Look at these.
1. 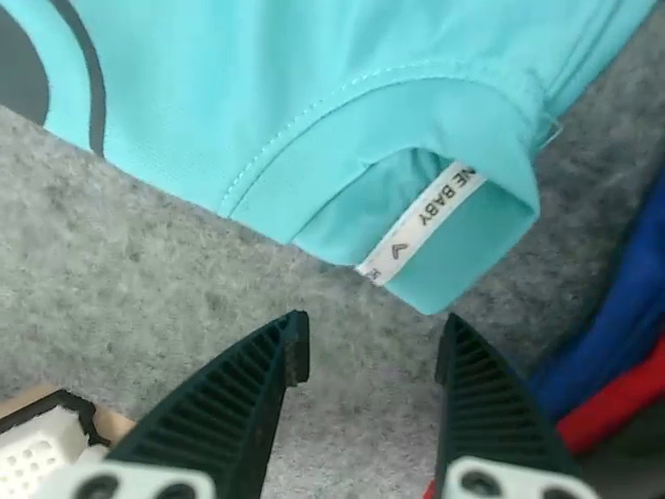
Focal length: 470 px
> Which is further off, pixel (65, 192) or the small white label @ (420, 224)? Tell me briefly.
Pixel (65, 192).
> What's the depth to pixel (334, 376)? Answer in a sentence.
The camera is 19.6 cm from pixel (334, 376).
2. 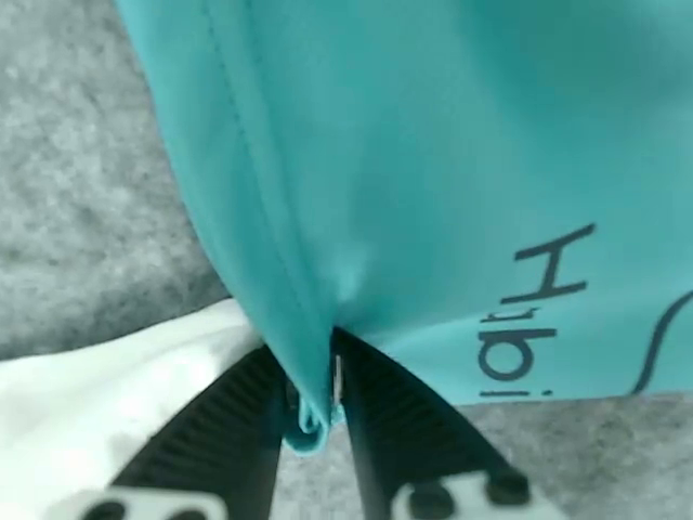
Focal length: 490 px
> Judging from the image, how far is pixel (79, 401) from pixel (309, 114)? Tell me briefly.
About 9.2 cm apart.
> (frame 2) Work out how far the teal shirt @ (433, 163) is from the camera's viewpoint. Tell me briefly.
9.7 cm from the camera.
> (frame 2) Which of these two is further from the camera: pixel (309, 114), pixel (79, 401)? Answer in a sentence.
Pixel (79, 401) sits farther back.
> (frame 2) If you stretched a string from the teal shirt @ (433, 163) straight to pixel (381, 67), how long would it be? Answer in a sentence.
I'd say 2.1 cm.
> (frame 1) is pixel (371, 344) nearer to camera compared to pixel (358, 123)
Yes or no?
No
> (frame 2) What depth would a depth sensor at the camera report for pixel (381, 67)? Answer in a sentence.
Its depth is about 8.7 cm.
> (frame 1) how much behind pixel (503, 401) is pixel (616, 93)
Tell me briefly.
4.3 cm, approximately.
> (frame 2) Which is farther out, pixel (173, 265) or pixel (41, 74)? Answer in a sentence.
It's pixel (173, 265).
